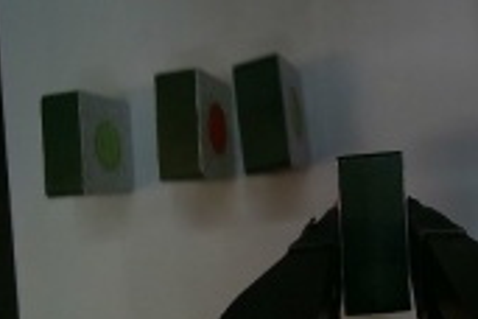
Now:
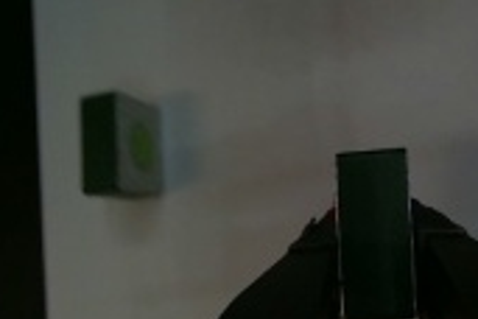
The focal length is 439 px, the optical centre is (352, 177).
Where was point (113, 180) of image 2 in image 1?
[78, 182]
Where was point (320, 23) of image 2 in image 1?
[294, 20]
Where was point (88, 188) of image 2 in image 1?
[51, 191]
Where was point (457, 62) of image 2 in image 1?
[434, 68]
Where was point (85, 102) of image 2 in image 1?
[45, 101]
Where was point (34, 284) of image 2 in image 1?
[1, 278]
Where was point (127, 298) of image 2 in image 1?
[97, 295]
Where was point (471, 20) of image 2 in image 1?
[450, 24]
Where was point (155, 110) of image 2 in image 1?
[122, 105]
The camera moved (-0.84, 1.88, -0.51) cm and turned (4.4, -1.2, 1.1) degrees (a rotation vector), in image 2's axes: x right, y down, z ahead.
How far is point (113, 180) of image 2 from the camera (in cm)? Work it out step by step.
In image 1: (78, 182)
Lens distortion: small
With the camera's turn undone = (78, 182) rotated by (-4.4, 1.2, -1.1) degrees = (90, 221)
Disparity in y = 221 - 180 = 41 px
Pixels from centre = 221 - 177 = 44 px
Depth = (focal length × move down - pixels from centre × move ahead) / disparity = (439 × 1.88 - 44 × (-0.51)) / 41 = (825.32 - (-22.44)) / 41 = 847.76 / 41 = 20.7 cm
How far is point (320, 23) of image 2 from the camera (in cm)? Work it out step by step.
In image 1: (294, 20)
Lens distortion: small, but non-square pixels can throw off triangulation
Depth ≈ 22.9 cm
